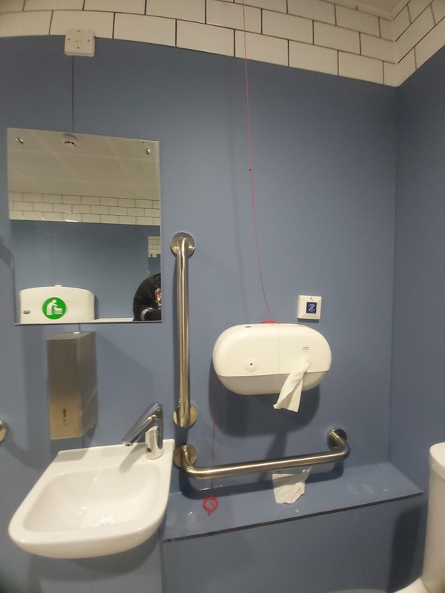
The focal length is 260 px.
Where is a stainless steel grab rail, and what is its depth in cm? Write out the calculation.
Location: (183, 255)
Endpoints: (182, 233), (185, 427)
Apparent size = sqrt((185 - 182)^2 + (427 - 233)^2) = 194 px
Physical size: about 61.1 cm
Depth = focal length * physical size / apparent size = 260 * 61.1 / 194 = 81.9 cm
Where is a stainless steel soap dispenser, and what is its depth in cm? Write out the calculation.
Location: (72, 384)
Endpoints: (70, 437), (73, 332)
Apparent size = sqrt((73 - 70)^2 + (437 - 332)^2) = 105 px
Physical size: about 31.8 cm
Depth = focal length * physical size / apparent size = 260 * 31.8 / 105 = 78.7 cm
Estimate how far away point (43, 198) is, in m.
0.838
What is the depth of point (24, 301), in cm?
83.3
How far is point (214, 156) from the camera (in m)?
0.901
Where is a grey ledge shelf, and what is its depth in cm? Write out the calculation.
Location: (272, 512)
Endpoints: (165, 521), (410, 481)
Apparent size = sqrt((410 - 165)^2 + (521 - 481)^2) = 248 px
Physical size: about 86.2 cm
Depth = focal length * physical size / apparent size = 260 * 86.2 / 248 = 90.4 cm
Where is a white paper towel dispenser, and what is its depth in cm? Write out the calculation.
Location: (269, 357)
Endpoints: (213, 362), (330, 351)
Apparent size = sqrt((330 - 213)^2 + (362 - 351)^2) = 118 px
Physical size: about 37.2 cm
Depth = focal length * physical size / apparent size = 260 * 37.2 / 118 = 82.0 cm
